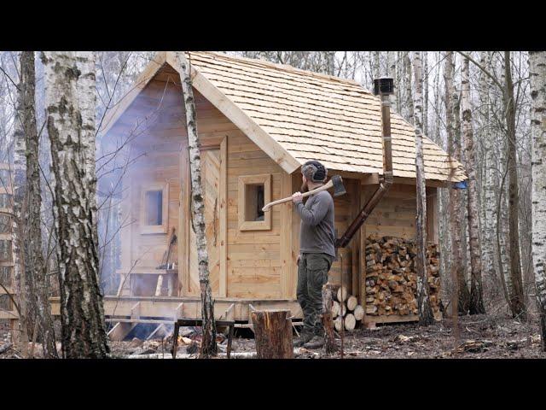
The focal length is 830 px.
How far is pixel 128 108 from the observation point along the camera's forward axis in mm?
14367

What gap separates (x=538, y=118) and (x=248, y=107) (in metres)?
4.78

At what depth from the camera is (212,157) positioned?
13.5m

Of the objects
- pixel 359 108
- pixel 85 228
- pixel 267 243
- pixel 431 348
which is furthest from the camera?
pixel 359 108

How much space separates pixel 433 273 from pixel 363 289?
1777 millimetres

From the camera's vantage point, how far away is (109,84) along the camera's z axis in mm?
32406

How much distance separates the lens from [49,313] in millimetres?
7797

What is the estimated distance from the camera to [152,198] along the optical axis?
1474 cm

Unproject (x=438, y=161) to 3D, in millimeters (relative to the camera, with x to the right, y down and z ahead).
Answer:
(2944, -783, 14852)

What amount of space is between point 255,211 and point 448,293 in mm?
8279

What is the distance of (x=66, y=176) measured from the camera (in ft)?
22.5

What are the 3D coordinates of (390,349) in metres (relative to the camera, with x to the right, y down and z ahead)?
(1.44, 1.77, 10.20)

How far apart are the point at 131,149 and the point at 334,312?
487 cm

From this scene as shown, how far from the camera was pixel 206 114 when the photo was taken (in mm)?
13680

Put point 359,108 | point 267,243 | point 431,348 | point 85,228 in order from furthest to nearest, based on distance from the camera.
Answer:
point 359,108 > point 267,243 > point 431,348 > point 85,228

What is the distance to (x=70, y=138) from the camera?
6902mm

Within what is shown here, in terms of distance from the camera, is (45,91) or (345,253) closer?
(45,91)

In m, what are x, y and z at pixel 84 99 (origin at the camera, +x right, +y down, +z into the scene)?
(-1.65, -0.92, 7.29)

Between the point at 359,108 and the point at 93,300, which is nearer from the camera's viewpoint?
the point at 93,300

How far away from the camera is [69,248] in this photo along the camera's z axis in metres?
6.79

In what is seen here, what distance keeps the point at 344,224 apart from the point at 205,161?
8.19 ft

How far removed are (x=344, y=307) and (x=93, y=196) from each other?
261 inches

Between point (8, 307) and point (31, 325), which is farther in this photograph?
point (8, 307)
